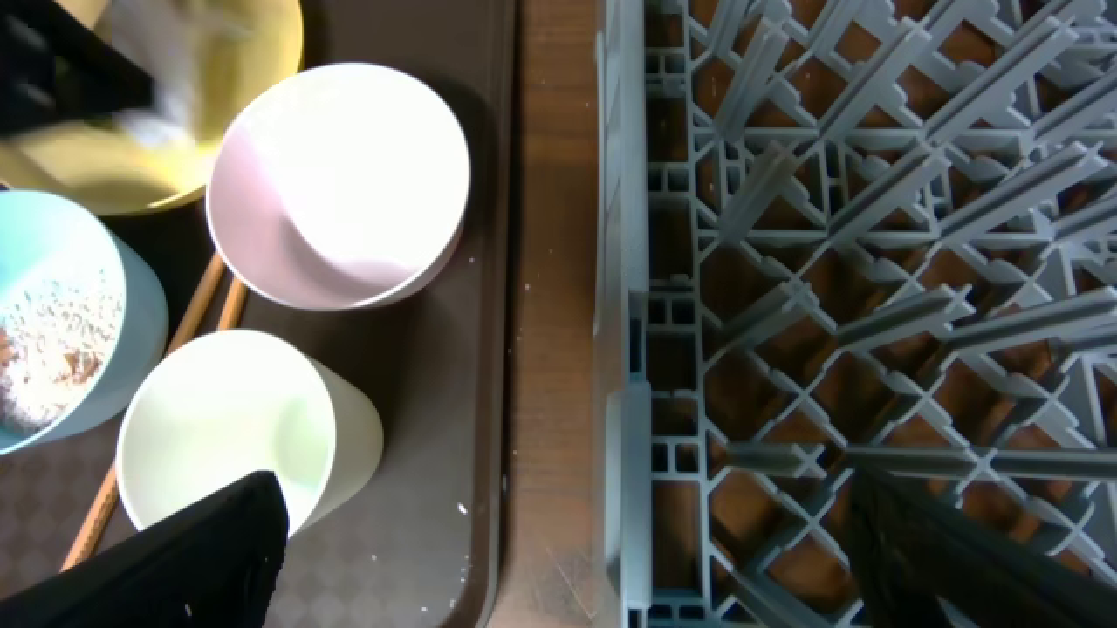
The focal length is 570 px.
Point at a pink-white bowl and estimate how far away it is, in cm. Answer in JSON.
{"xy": [339, 184], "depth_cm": 29.1}
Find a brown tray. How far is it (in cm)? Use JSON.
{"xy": [390, 566], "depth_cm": 25.6}
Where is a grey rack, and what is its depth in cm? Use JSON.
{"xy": [847, 166], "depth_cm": 28.1}
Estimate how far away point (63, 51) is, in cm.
23.2
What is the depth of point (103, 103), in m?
0.252
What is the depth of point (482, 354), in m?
0.276
